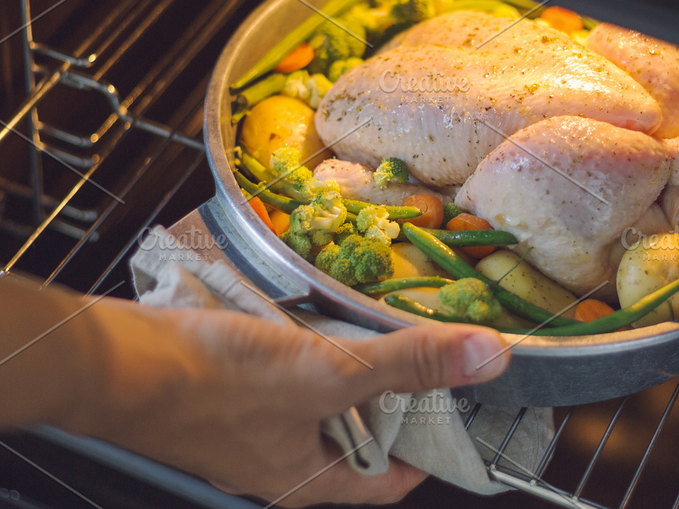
Compute the depth of the potato wedge @ column 668, row 269 in camera coordinates. Use cm. Leave out the unit. Answer: 83.4
How much distance separates the camera from the round metal baking pan @ column 531, row 354, in cm? Leave out the unit. Answer: 80.1
Who is nearer to the camera, pixel column 143, row 179 or pixel column 365, row 219? Answer: pixel column 365, row 219
For this image, is the beige cloth @ column 384, row 416 less than 100 cm away from the camera? Answer: Yep.
Estimate how far the round metal baking pan @ column 531, row 354 lies from the beige cloth @ column 384, row 416 in the physical scene. Use cm. Leave out the unit. Answer: 8.1
how far away is pixel column 403, row 170 from the camera in this shot
Use cm. Leave out the unit. Answer: 90.5
